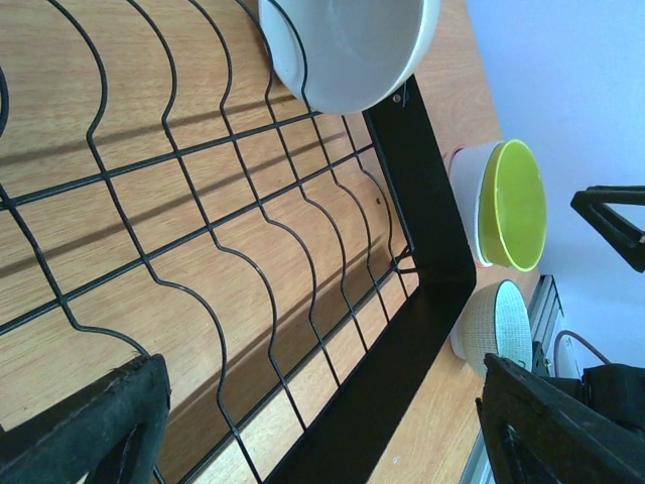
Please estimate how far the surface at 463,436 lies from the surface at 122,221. Around 15.4in.
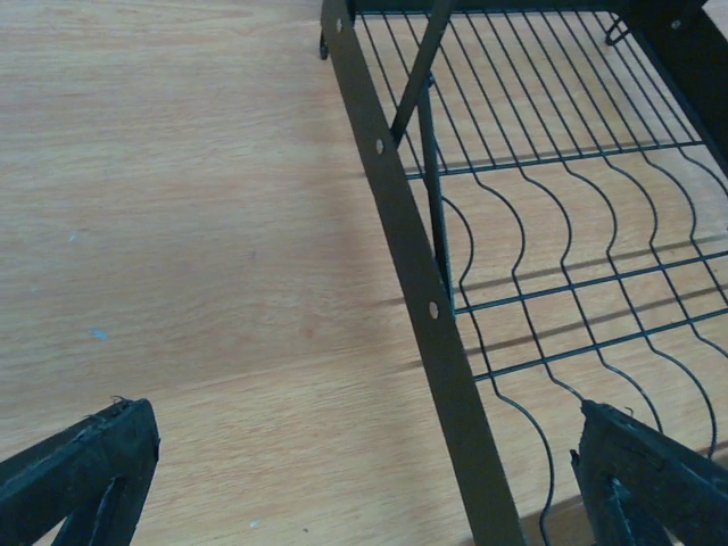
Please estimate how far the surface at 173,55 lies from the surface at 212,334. Around 8.2in.
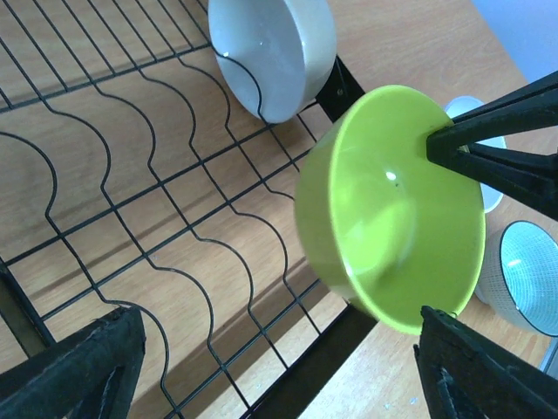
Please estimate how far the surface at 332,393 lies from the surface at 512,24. Around 26.4in.
